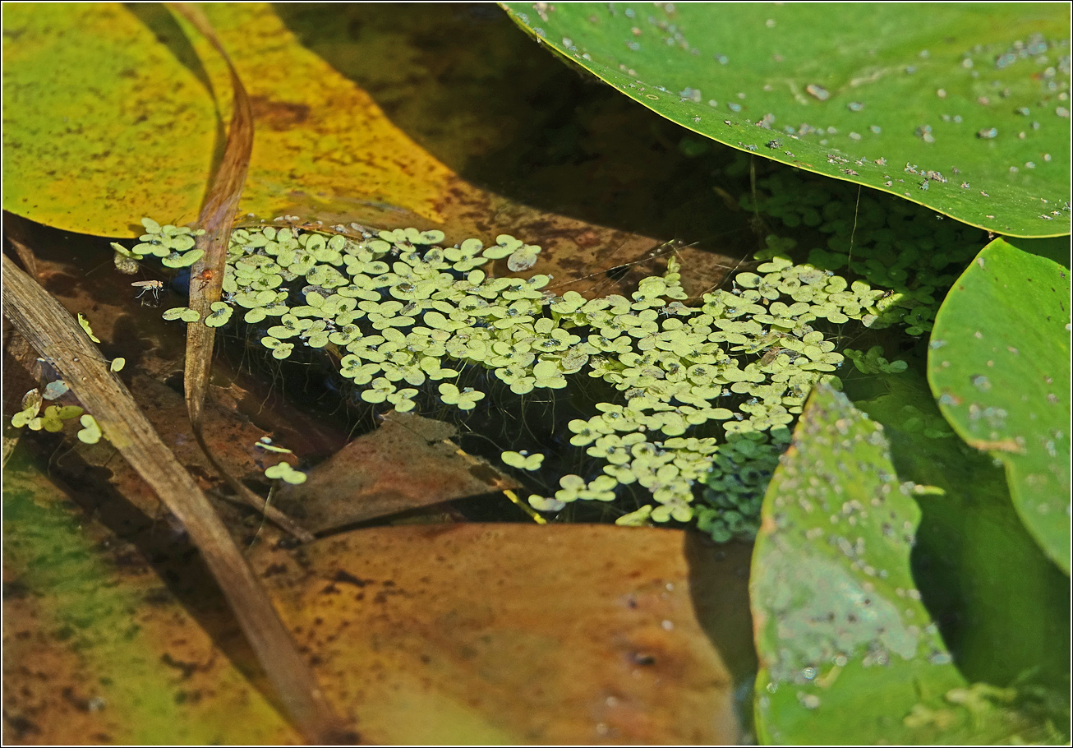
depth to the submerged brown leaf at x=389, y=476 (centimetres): 16
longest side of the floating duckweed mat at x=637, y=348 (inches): 4
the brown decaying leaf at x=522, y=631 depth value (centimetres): 14
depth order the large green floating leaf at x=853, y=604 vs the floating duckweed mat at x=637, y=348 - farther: floating duckweed mat
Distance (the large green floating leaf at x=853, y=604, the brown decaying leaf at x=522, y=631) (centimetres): 4
